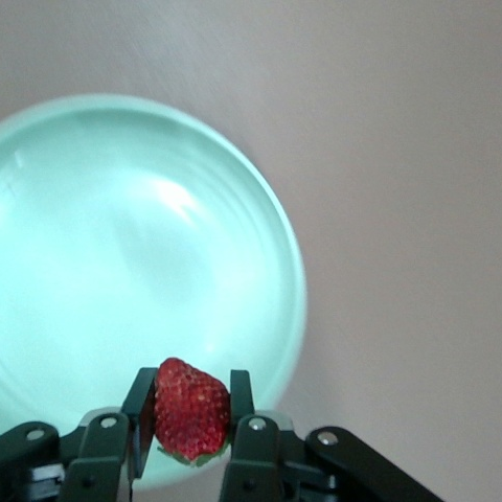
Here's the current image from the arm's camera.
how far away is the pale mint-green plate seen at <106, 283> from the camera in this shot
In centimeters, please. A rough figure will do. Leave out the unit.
23
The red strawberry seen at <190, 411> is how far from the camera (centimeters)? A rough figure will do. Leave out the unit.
13
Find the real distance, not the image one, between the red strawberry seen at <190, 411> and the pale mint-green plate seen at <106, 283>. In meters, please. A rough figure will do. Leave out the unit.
0.11
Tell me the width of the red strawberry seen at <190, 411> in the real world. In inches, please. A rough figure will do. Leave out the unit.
1
